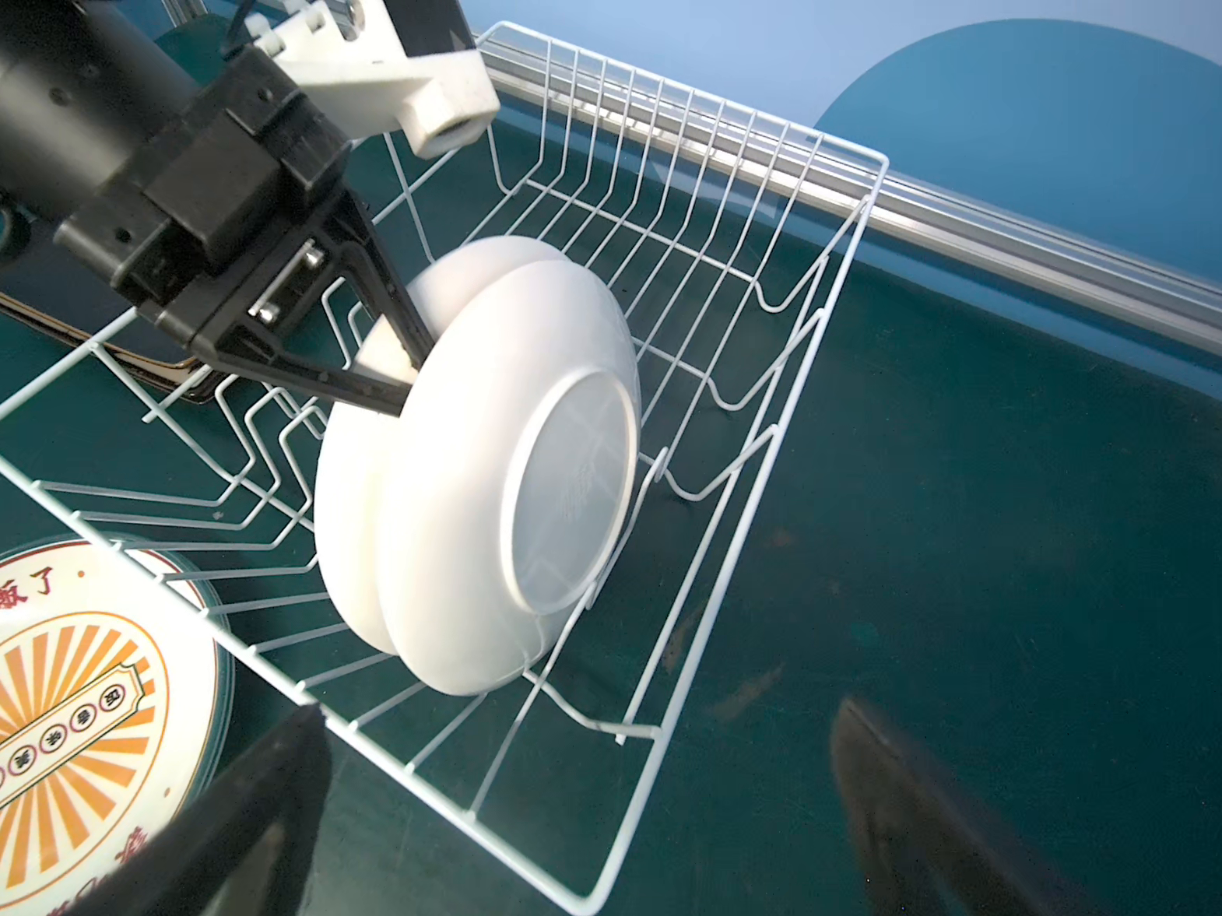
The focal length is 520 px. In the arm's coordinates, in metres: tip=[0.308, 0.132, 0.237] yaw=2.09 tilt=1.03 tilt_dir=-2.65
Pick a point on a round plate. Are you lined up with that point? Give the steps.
Round plate: pixel (22, 737)
Where the gripper would land, going straight down: (550, 777)
Gap right in the picture ≈ -0.281 m
Gap up in the picture ≈ 0.013 m
Picture right, in the arm's axes = (cos(yaw), sin(yaw)) = (cos(2.09), sin(2.09)) = (-0.496, 0.868)
Picture up, in the arm's axes = (-sin(yaw), cos(yaw)) = (-0.868, -0.496)
Move = gap right * picture right + gap up * picture up = -0.281 * (-0.496, 0.868) + 0.013 * (-0.868, -0.496) = (0.128, -0.250) m
New position = tip + move = (0.308, 0.132) + (0.128, -0.250) = (0.436, -0.118) m
Length of the move = sqrt(0.128^2 + (-0.250)^2) = 0.281 m
Lined up (within 0.02 m)? 0.281 >= 0.02, so no
